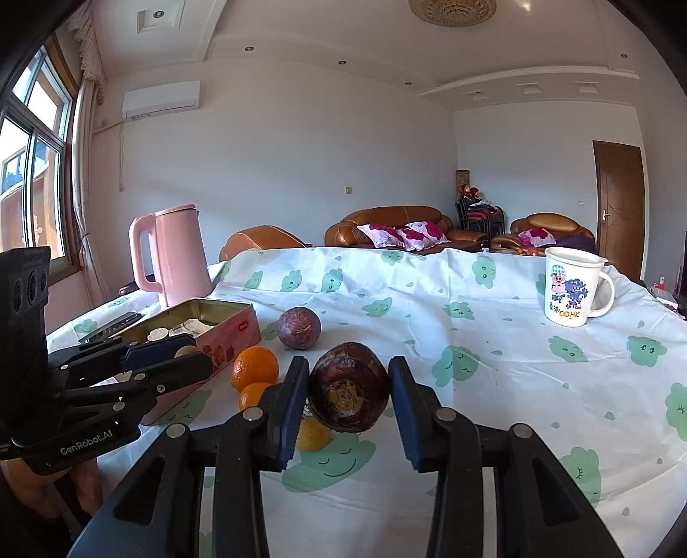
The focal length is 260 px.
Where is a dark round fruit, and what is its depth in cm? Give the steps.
Pixel: (299, 324)
Endpoints: (278, 328), (320, 328)
Size in the image = 320 − 278 = 42 px
Physical size ≈ 4.8 cm
Depth = focal length × physical size ÷ size in the image = 260 × 4.8 ÷ 42 = 29.7 cm
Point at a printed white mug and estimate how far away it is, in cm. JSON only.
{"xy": [573, 291], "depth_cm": 25.2}
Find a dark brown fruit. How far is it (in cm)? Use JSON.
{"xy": [349, 384], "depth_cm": 10.6}
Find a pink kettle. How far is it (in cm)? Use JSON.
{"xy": [180, 264], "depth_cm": 48.9}
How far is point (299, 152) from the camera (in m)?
2.559
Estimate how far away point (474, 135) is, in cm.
366.1
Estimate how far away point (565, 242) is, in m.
2.452
